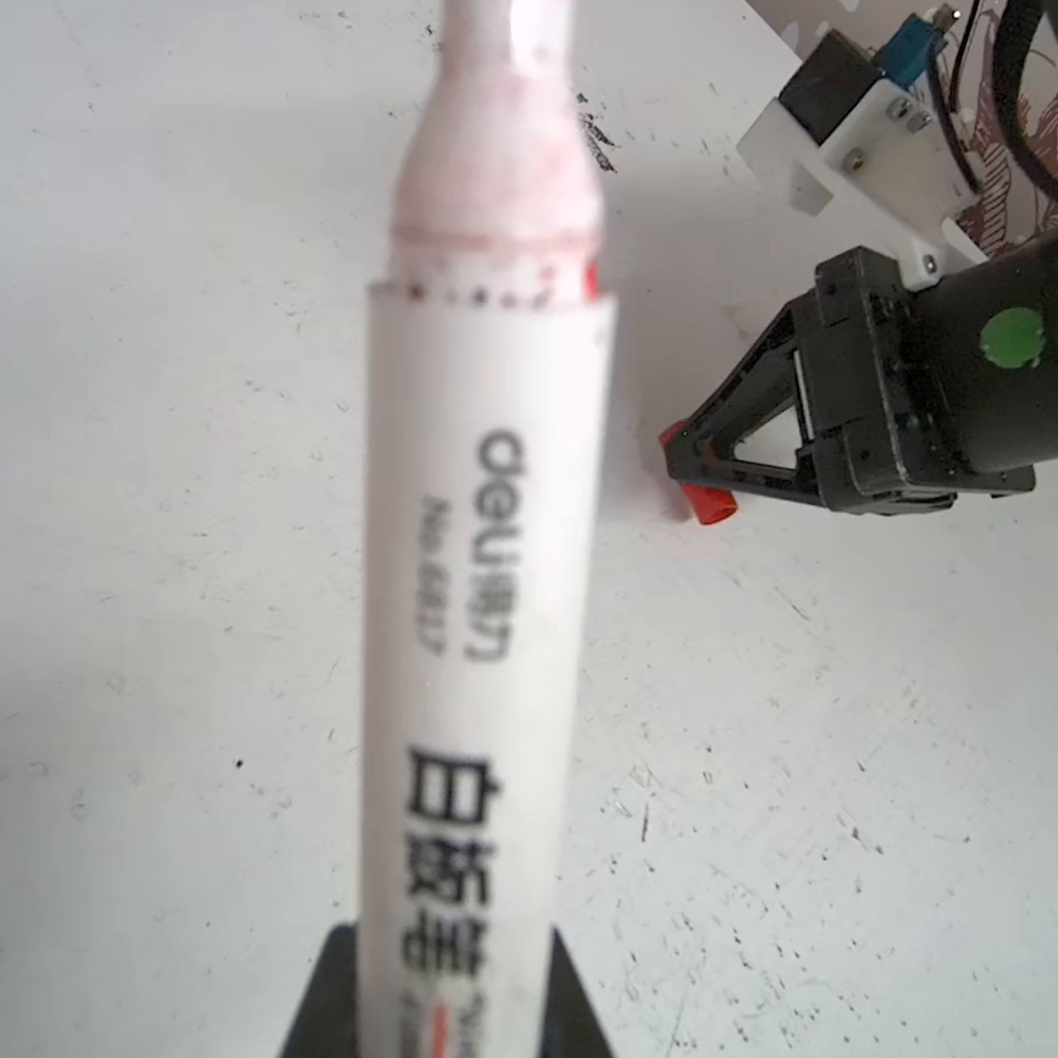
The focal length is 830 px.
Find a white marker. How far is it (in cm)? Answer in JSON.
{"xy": [486, 311], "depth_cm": 4.5}
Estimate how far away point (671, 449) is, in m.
0.325
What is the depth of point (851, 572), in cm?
35.9
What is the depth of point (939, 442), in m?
0.240
